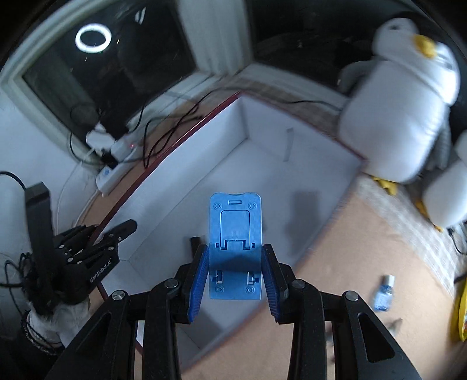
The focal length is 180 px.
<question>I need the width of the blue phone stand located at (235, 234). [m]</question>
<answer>0.035 m</answer>
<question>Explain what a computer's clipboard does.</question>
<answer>It temporarily holds copied or cut data so that it can be pasted somewhere else.</answer>
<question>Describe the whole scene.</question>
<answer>A black gripper is holding a blue plastic object above an open white box on a tan surface. Cables and a white plug lie to the left of the box, and white figures with yellow-orange parts are on the right. A small blue item rests on the surface at the lower right.</answer>
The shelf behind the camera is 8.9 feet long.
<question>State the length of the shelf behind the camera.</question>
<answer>The shelf behind the camera is 8.9 feet long.</answer>
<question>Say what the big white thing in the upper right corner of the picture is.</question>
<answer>A penguin-shaped figure or plush toy</answer>
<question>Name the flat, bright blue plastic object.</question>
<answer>A folding phone stand</answer>
